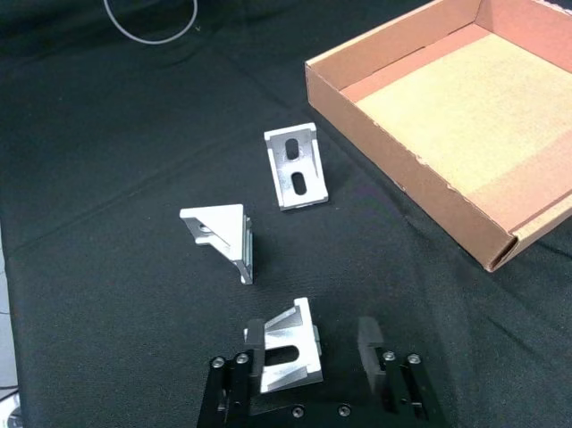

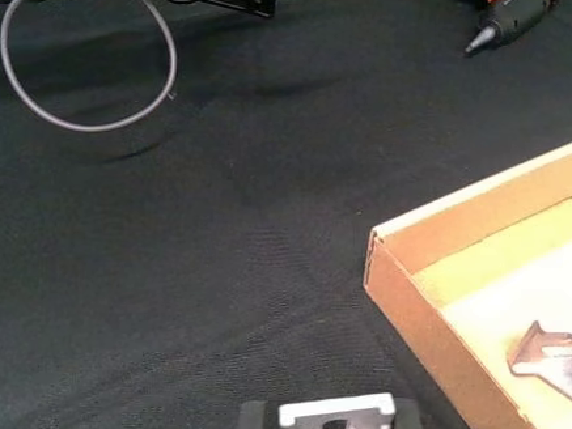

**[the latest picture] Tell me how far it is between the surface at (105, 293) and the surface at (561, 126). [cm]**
28.4 centimetres

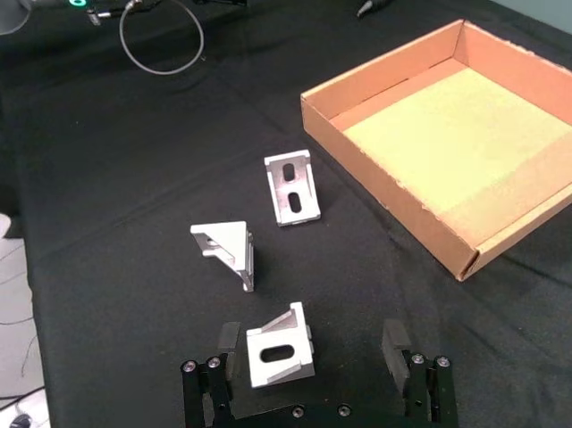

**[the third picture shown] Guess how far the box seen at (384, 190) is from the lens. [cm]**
27.2 centimetres

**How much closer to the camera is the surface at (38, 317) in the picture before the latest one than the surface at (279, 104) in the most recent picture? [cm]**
14.5 centimetres

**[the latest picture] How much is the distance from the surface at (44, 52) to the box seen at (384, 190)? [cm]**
50.1 centimetres

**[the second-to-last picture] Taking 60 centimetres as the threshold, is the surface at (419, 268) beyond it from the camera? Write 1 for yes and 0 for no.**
0

